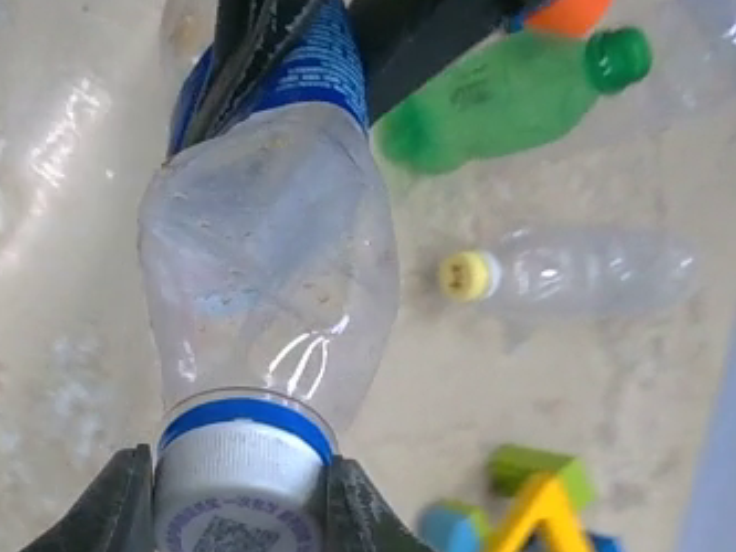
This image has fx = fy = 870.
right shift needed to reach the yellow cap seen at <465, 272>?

Yes.

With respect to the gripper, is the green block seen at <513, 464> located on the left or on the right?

Right for the green block seen at <513, 464>.

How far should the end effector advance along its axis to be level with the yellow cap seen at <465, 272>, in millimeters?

293 millimeters more.

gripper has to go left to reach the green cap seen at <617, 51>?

No.

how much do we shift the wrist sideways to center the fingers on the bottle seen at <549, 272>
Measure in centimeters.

It comes to 18.4 centimeters to the right.

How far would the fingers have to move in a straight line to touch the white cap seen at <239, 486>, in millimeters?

Roughly 14 millimeters.

